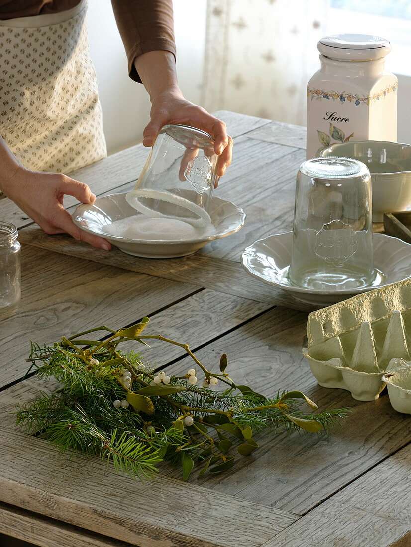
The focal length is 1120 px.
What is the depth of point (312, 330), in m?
1.162
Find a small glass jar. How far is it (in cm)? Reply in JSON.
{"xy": [333, 226], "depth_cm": 130.0}
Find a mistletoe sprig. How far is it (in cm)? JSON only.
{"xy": [154, 408], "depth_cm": 108.5}
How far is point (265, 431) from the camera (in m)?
1.113
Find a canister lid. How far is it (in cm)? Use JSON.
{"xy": [354, 47], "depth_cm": 156.6}
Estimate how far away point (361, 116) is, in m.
1.585
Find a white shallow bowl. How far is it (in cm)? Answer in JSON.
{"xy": [154, 247], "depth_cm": 142.9}
